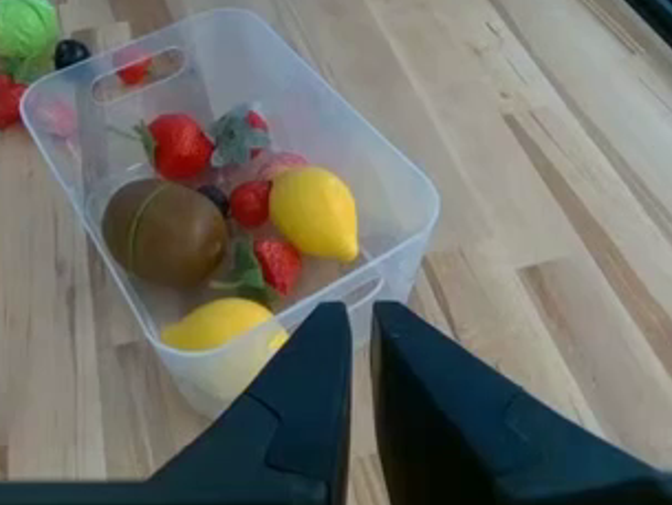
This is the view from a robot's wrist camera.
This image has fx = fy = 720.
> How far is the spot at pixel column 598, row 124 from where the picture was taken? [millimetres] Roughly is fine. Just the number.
460
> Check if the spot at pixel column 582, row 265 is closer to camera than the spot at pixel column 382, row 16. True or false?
True.
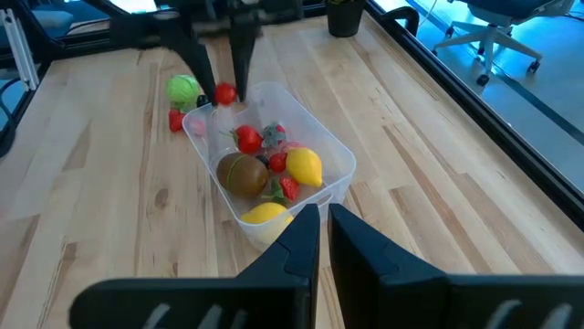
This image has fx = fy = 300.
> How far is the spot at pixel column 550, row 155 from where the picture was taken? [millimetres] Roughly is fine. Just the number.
1473
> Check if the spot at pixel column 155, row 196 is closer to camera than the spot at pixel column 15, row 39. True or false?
True.
